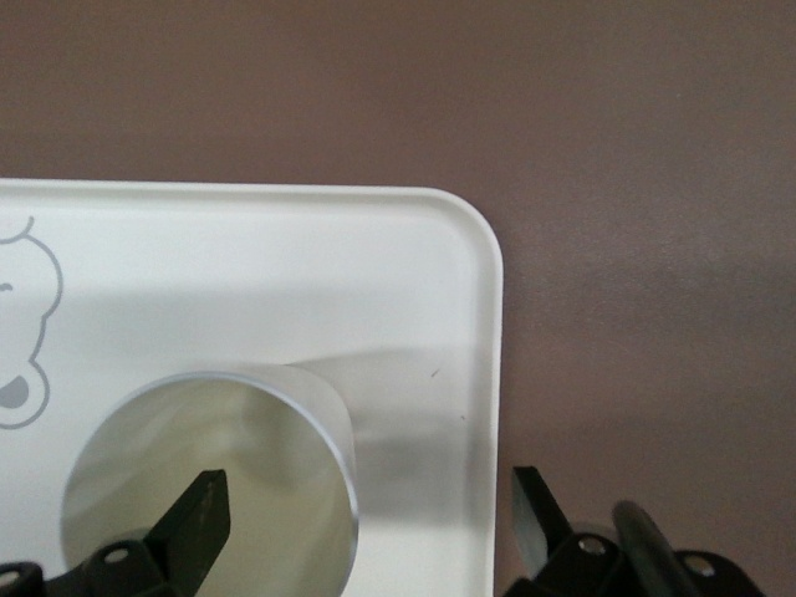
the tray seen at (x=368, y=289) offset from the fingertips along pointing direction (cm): 4.4
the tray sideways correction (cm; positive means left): 0.2
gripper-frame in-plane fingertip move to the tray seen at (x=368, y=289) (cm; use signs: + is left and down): [0.2, -6.0]
